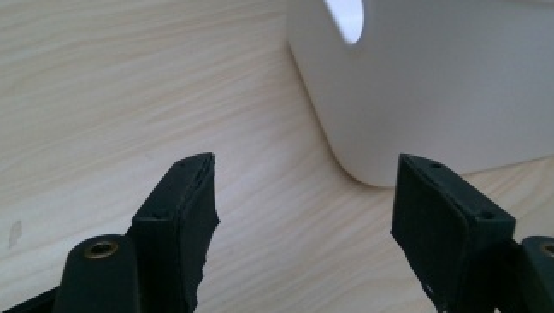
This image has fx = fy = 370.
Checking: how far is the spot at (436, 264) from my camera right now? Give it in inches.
Depth: 3 inches.

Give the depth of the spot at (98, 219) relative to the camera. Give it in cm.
The spot at (98, 219) sits about 21 centimetres away.

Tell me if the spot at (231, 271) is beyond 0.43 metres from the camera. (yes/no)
no

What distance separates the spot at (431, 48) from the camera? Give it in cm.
About 16 centimetres from the camera.

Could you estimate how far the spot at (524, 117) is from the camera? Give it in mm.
Somewhere near 201 millimetres.

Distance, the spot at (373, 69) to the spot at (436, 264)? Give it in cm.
Straight line: 12 centimetres.

